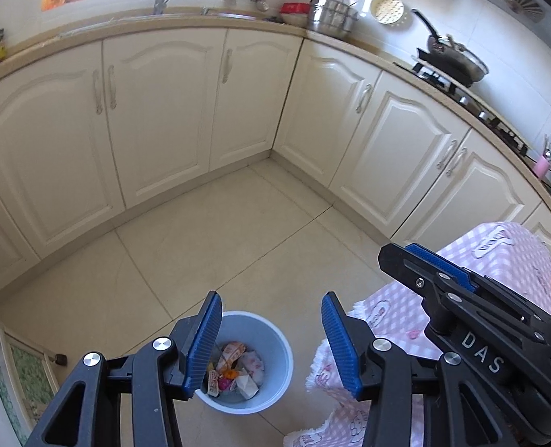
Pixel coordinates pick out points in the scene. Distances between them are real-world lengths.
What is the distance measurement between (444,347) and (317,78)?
1161 mm

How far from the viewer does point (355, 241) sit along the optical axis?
115.8 cm

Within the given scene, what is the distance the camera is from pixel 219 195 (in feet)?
3.762

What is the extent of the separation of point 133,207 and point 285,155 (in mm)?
834

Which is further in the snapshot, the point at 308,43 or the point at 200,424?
the point at 308,43

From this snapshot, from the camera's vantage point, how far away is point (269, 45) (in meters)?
0.820

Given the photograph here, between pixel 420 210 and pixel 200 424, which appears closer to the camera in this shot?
pixel 200 424

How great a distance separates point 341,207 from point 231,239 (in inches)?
23.34

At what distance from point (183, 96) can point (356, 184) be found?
83.5 centimetres

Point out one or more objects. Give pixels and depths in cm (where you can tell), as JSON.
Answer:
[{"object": "light blue bin", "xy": [271, 335], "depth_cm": 55.4}, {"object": "pink checked cloth", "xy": [504, 255]}]

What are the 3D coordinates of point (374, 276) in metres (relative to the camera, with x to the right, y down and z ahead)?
(0.447, 0.235, 1.047)

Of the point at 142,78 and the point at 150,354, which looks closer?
the point at 150,354

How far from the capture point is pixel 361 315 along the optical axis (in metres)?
0.507

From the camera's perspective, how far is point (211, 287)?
844 mm

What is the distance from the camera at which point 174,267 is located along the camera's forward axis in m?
0.857

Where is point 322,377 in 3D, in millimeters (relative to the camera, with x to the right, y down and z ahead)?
(87, 281, 388)

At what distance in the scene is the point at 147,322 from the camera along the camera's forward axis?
27.44 inches

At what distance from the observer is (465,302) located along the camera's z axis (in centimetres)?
7.5
